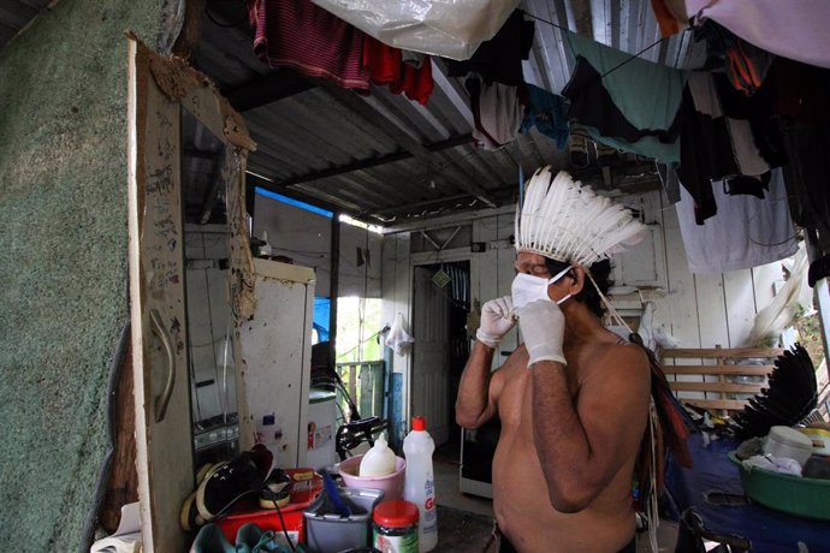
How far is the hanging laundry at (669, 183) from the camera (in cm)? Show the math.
Edges: (664, 163), (673, 204)
True size parallel to the image plane: about 29.8 cm
Size in pixels = sqrt((673 - 664)^2 + (204 - 163)^2) = 42 px
Focal length: about 380 px
Distance from the camera = focal length * true size / size in pixels = 380 * 29.8 / 42 = 269.6 cm
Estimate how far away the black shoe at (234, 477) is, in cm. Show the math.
Edges: (196, 507), (272, 453)
True size parallel to the image plane: about 26.9 cm
Size in pixels = sqrt((272 - 196)^2 + (507 - 453)^2) = 93 px
Distance from the camera = focal length * true size / size in pixels = 380 * 26.9 / 93 = 109.9 cm
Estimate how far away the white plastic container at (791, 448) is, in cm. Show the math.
Edges: (766, 436), (812, 452)
True size parallel to the image plane: about 21.2 cm
Size in pixels = sqrt((812 - 766)^2 + (452 - 436)^2) = 49 px
Distance from the camera = focal length * true size / size in pixels = 380 * 21.2 / 49 = 164.4 cm
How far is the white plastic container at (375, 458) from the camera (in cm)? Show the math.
Edges: (381, 432), (381, 477)
True size parallel to the image plane: about 14.8 cm
Size in pixels = 477 - 432 = 45 px
Distance from the camera = focal length * true size / size in pixels = 380 * 14.8 / 45 = 125.0 cm
